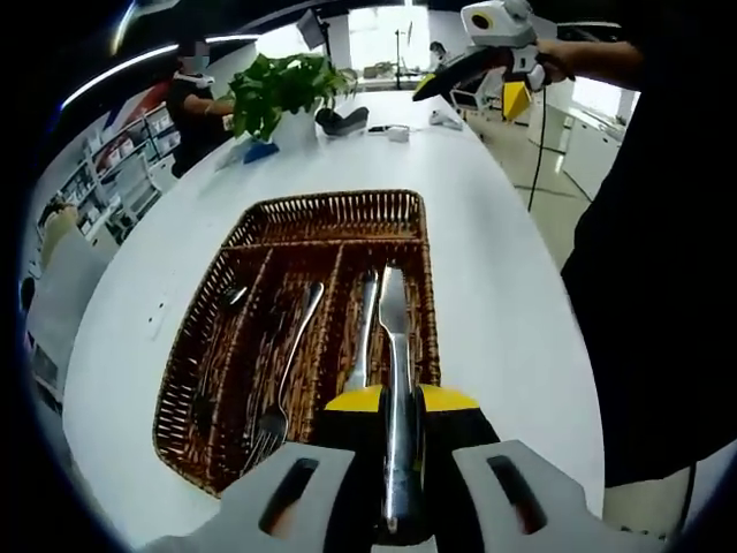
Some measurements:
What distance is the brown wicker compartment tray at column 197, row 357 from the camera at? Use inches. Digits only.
7.7

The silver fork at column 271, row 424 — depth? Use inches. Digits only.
6.6

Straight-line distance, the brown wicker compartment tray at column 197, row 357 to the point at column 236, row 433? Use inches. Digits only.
4.1

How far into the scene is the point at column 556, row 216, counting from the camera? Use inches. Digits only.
60.5

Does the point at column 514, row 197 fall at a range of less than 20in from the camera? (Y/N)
Y

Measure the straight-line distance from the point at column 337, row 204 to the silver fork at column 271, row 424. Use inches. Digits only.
10.7

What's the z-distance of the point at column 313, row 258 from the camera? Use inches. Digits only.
10.1

